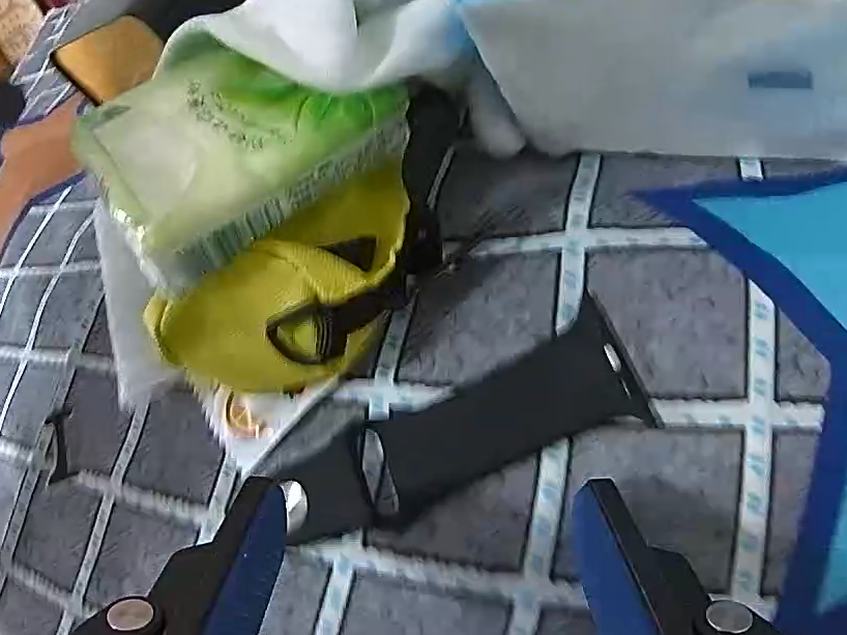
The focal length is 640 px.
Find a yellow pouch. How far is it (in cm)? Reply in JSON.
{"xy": [283, 298], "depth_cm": 13.8}
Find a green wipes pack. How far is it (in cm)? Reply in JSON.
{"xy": [231, 153], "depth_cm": 13.3}
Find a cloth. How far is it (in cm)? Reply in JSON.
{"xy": [355, 8], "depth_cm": 13.9}
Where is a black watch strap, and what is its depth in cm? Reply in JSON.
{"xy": [490, 423], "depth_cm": 13.8}
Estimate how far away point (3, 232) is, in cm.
29.2
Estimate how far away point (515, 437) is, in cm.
13.4
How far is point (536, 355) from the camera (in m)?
0.139
